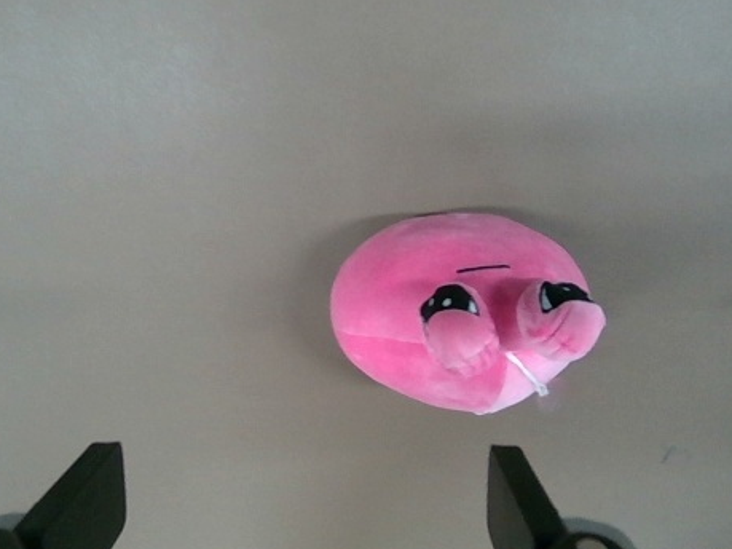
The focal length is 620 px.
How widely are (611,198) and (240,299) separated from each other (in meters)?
0.33

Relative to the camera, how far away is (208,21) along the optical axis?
47.7 cm

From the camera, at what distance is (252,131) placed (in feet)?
1.65

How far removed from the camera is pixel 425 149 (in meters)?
0.52

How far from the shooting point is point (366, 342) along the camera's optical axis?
0.45 m

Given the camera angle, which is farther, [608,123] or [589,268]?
[589,268]

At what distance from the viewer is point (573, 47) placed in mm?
498

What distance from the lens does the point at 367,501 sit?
60.7 cm

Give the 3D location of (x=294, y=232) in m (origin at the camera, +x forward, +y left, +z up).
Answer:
(0.529, 0.062, 0.037)

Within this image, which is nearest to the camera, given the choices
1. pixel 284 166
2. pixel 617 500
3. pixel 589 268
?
pixel 284 166

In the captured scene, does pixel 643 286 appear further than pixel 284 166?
Yes

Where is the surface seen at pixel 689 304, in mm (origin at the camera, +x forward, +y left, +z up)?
(566, -292, -26)

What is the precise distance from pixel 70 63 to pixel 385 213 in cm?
28.4

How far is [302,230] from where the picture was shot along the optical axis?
52.9 centimetres

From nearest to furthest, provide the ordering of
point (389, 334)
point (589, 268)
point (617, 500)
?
point (389, 334) → point (589, 268) → point (617, 500)

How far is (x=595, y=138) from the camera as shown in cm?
52.0

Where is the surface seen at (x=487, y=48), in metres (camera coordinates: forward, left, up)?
(0.495, -0.098, 0.183)

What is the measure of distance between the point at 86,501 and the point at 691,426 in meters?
0.61

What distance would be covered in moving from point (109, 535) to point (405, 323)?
0.29 m

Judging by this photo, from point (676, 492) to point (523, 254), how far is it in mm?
359

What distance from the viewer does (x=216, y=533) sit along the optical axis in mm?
609

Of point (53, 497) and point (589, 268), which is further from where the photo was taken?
point (589, 268)

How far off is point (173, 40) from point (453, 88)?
9.04 inches
